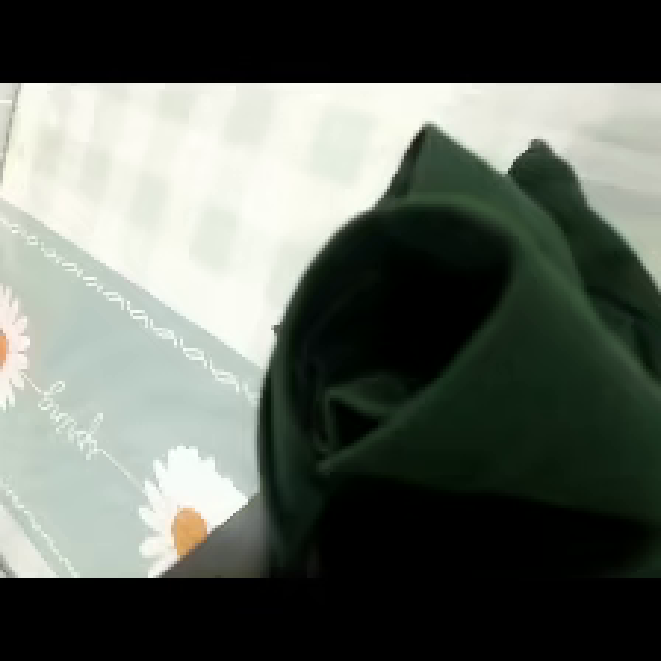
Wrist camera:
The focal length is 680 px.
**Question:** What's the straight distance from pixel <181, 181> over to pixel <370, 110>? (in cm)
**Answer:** 16.2

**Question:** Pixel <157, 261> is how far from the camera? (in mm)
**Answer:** 494

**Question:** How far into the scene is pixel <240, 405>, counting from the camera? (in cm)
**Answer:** 43.7

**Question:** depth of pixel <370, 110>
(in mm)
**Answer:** 361

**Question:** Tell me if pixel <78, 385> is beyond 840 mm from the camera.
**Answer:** no

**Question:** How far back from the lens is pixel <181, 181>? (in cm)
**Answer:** 47.3

